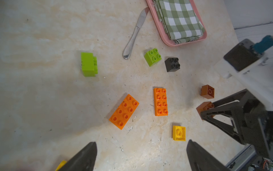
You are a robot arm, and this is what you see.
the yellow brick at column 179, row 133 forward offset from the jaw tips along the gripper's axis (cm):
10.3
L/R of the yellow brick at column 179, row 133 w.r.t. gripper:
right
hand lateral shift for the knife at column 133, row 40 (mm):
17 left
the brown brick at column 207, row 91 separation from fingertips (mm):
274
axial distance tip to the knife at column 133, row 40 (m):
0.208
